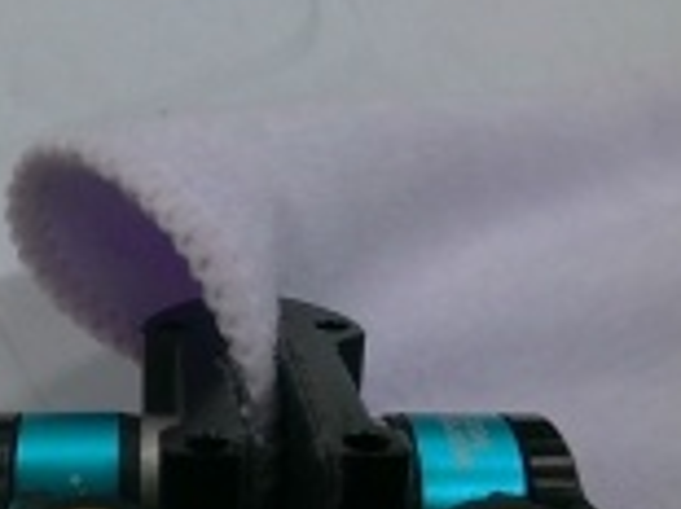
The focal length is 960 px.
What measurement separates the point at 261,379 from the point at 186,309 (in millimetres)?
16

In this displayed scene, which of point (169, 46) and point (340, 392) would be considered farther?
point (169, 46)

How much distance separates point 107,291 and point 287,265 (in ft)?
0.09

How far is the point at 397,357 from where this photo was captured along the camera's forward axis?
16.1 centimetres

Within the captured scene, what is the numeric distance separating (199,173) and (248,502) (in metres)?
0.05

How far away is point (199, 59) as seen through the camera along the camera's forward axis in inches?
7.54

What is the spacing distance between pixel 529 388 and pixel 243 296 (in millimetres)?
81

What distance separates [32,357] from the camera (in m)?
0.14

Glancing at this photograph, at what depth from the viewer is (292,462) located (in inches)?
3.41

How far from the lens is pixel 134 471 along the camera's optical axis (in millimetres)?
81

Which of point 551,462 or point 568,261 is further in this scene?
point 568,261

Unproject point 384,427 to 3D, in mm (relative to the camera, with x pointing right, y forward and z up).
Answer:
(3, 82, -15)

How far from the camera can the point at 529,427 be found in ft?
0.29

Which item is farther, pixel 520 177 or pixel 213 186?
pixel 520 177

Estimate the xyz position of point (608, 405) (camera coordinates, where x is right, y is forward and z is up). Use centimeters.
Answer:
(4.5, 17.4, -2.6)

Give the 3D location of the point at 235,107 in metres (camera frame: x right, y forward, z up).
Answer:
(-0.021, 0.186, 0.028)

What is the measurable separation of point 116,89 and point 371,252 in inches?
2.27

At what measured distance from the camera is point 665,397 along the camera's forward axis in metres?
0.18

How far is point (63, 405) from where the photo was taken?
13.1 centimetres

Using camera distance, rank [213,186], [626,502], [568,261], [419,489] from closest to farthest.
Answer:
[419,489]
[213,186]
[626,502]
[568,261]

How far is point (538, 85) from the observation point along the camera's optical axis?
222mm

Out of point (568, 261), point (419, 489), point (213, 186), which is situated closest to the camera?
point (419, 489)

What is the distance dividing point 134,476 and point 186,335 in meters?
0.02
